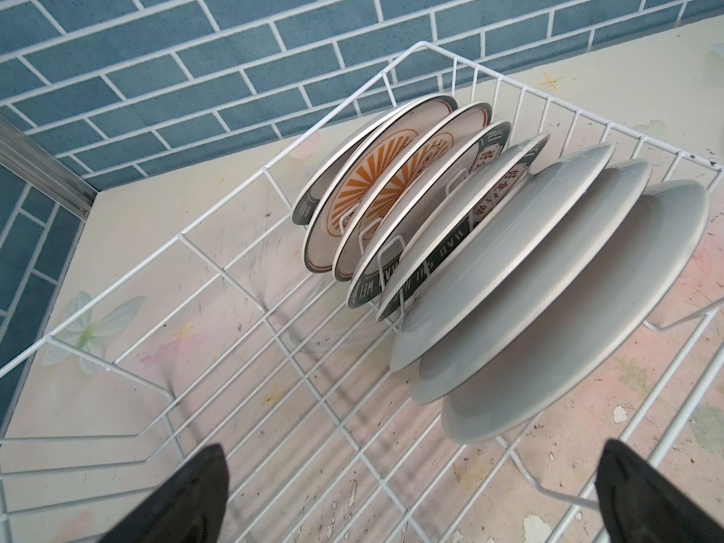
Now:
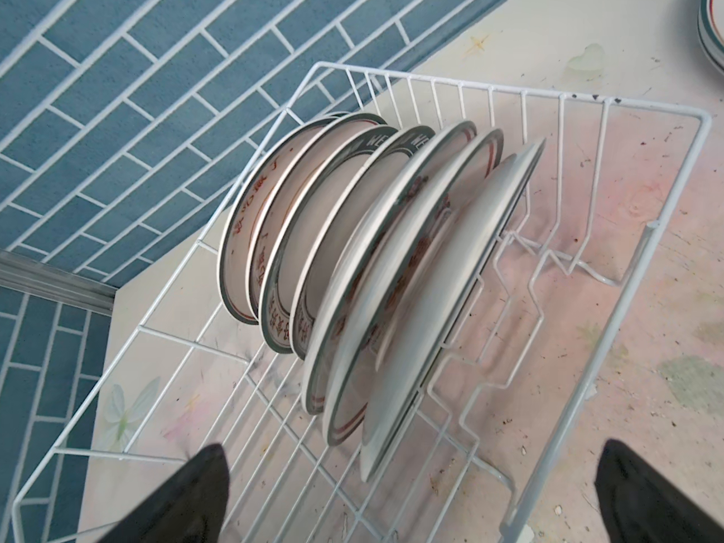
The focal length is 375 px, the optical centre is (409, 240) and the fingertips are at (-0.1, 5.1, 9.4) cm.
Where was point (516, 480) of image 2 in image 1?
[542, 481]
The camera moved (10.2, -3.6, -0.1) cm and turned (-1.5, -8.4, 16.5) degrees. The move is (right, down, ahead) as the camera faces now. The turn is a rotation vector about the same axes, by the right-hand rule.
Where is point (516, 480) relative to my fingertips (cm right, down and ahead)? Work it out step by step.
Same point in image 1: (542, 481)
Lens distortion: small
Corrected for the turn = (542, 481) rotated by (1.5, 8.4, -16.5) degrees = (672, 427)
Shift in x = 672 - 516 = 156 px
Pixels from centre = 672 - 409 = 263 px
Depth = (focal length · move right - pixels from centre · move ahead) / shift = (375 · 10.2 - 263 · (-0.1)) / 156 = (3825 - (-26.3)) / 156 = 3851.3 / 156 = 24.7 cm
Right of the camera ≈ 7.1 cm
Down from the camera ≈ 14.6 cm
From the fingertips = (right, down, depth) - fingertips = (7.1, 14.6, 24.7) - (-0.1, 5.1, 9.4) = (7.2, 9.5, 15.3) cm
Would the fingertips close on that exact spot? no
